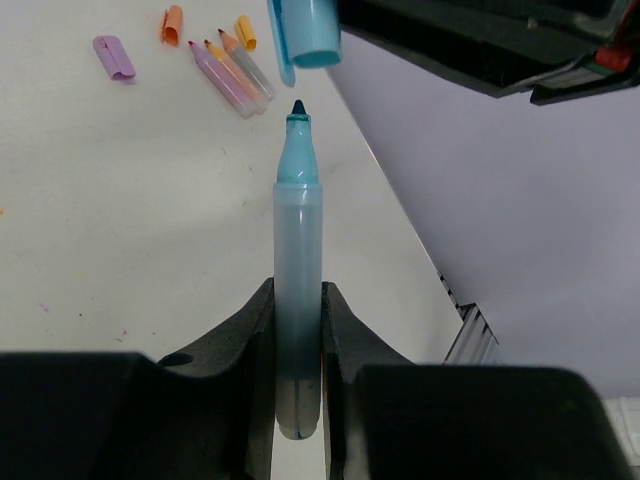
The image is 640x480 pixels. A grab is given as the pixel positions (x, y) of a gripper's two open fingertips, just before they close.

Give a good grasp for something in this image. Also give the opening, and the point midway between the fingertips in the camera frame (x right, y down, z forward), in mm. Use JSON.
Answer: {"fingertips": [[94, 29], [130, 92]], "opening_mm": 68, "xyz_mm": [-196, -173, 369]}

